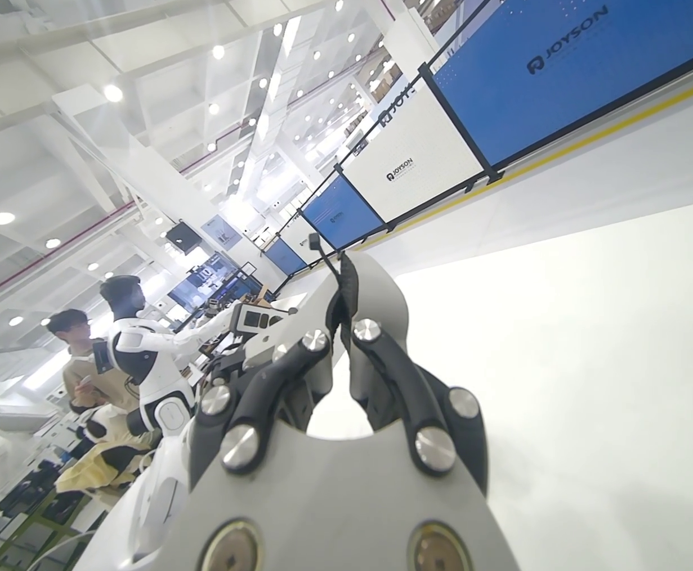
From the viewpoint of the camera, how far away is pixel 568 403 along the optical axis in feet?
0.90

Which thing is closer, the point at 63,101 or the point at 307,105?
the point at 63,101

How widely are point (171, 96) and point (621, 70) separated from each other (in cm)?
738.6

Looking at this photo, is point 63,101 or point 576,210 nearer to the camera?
point 576,210

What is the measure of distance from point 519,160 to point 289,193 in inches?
220.58

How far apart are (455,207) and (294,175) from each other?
5501 mm

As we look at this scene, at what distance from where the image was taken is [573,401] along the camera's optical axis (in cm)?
27.1

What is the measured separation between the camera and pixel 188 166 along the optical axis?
6694 mm

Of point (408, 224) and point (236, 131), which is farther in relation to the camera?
point (236, 131)

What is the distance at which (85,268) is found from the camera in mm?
6398

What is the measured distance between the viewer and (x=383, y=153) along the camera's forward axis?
8.542 feet

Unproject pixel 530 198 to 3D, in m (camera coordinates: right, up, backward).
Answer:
(1.244, 0.588, -1.673)

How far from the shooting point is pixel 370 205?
10.549 ft

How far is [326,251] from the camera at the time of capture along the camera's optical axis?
4.42m

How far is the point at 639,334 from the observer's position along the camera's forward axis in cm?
26.8

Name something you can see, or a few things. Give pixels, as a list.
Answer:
- zip tie (314, 241)

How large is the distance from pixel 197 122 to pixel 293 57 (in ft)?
9.77

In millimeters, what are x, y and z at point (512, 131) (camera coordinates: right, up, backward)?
(1306, 1211, -1922)
